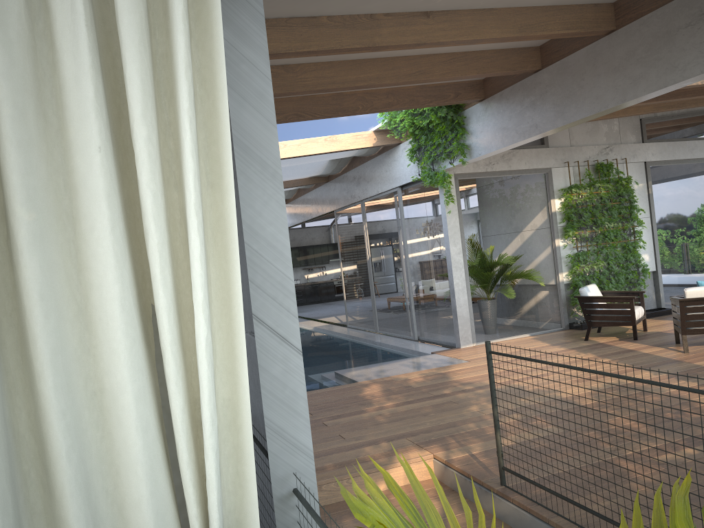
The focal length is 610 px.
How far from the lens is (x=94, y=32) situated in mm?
1517

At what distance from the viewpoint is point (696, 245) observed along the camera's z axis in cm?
1100

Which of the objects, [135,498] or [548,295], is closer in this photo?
[135,498]

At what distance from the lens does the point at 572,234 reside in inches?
383

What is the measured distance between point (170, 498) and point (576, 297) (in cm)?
799

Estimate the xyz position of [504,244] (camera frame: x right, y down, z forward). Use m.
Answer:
(2.42, -0.31, 9.64)

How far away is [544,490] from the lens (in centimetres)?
368

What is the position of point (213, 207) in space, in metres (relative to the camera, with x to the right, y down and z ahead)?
(-0.39, -0.16, 1.70)

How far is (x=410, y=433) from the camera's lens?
16.9 ft

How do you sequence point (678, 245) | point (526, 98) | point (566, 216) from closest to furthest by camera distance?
point (526, 98)
point (566, 216)
point (678, 245)

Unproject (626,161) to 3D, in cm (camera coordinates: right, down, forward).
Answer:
(465, -173, 1032)

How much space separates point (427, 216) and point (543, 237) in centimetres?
191

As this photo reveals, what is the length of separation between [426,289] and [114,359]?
901 cm

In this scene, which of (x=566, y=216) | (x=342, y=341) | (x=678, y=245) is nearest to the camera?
(x=566, y=216)

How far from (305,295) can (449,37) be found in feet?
61.7

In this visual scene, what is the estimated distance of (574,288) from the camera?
1012 centimetres

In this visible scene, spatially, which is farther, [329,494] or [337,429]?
[337,429]

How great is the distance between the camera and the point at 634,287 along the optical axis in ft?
33.7

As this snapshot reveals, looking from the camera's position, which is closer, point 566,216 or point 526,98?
point 526,98

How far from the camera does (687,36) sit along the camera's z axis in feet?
16.7

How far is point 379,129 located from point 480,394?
544 cm

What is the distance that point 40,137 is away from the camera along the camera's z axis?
1497mm

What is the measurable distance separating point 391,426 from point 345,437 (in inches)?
17.7
